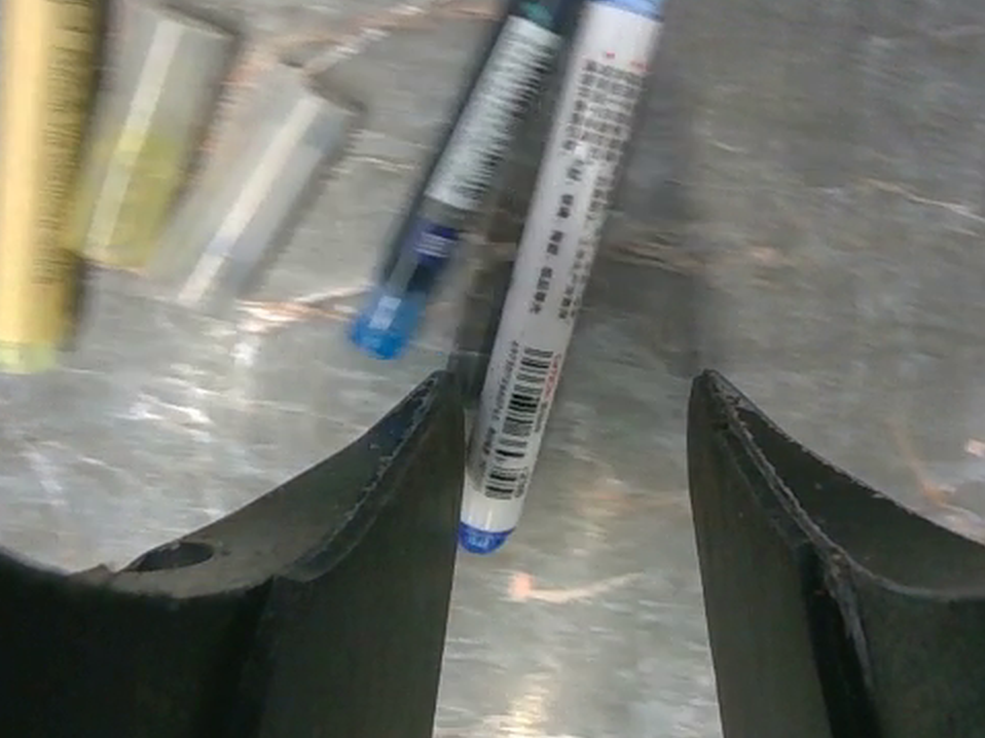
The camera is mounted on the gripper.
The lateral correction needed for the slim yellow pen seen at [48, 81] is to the left.
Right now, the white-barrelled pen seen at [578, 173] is 4 cm from the gripper tips.
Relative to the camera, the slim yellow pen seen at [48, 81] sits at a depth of 13 cm.
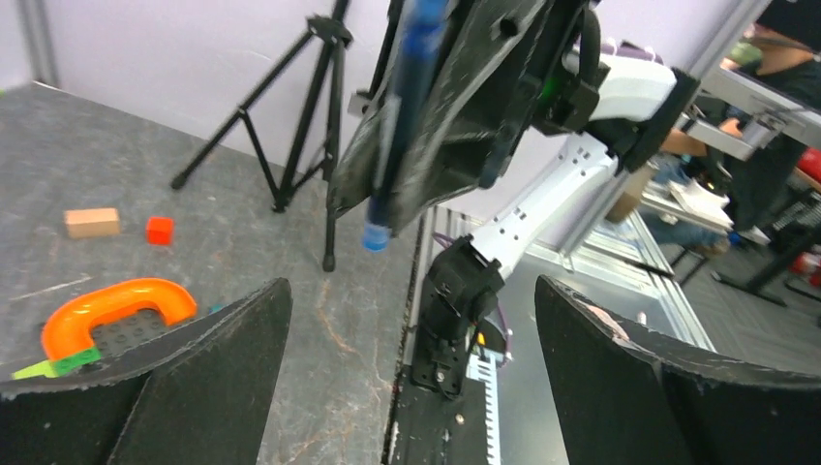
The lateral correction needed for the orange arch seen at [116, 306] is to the left.
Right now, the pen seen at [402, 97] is 7 cm from the gripper tips.
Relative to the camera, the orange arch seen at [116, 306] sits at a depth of 43 cm.
